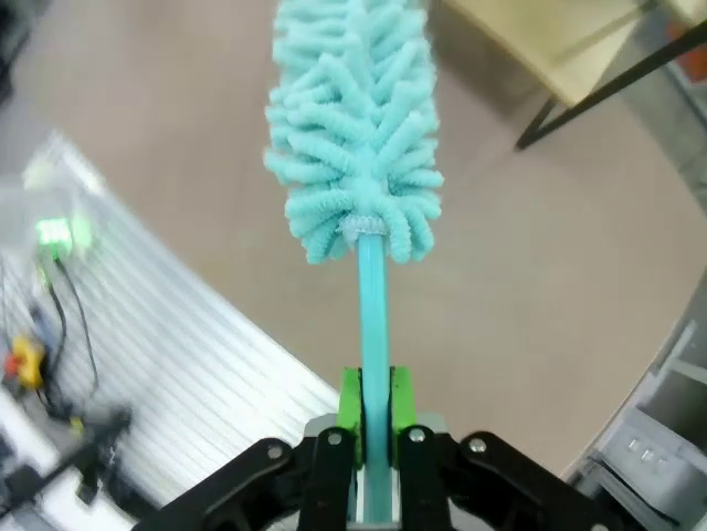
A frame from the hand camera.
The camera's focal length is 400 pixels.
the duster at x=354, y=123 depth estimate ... 11.8 cm
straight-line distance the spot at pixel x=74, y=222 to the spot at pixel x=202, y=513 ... 75.0 cm
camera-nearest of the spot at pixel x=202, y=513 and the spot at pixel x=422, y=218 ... the spot at pixel x=202, y=513
